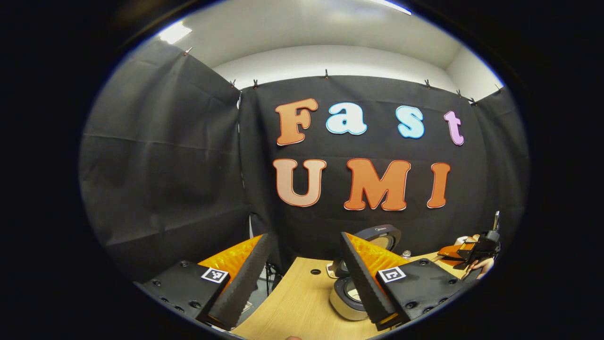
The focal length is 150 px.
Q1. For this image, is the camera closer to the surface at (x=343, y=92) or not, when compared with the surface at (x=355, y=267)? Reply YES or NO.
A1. NO

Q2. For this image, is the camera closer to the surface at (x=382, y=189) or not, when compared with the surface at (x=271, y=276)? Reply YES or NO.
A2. YES

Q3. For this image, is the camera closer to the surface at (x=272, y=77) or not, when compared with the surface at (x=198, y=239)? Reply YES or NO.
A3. NO

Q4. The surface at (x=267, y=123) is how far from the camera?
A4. Roughly 92.2 centimetres

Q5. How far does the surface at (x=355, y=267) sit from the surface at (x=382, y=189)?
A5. Roughly 74.7 centimetres

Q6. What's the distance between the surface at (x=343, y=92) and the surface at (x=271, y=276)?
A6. Roughly 177.6 centimetres

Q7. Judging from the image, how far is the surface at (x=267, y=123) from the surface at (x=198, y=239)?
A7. Roughly 87.0 centimetres

